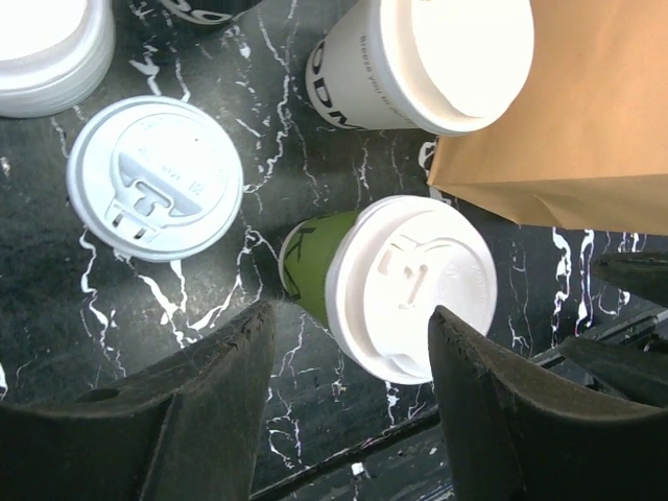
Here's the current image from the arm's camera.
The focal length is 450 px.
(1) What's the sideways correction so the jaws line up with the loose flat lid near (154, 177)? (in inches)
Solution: Close to 4.1 inches left.
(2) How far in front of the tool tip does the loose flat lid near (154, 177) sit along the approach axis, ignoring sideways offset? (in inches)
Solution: Something like 4.0 inches.
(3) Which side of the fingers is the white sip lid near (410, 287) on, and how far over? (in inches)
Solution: Maybe 1.0 inches right.
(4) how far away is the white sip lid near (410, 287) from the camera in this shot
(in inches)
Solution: I'd say 7.9 inches.
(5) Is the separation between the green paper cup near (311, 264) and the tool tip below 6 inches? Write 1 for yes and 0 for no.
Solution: 1
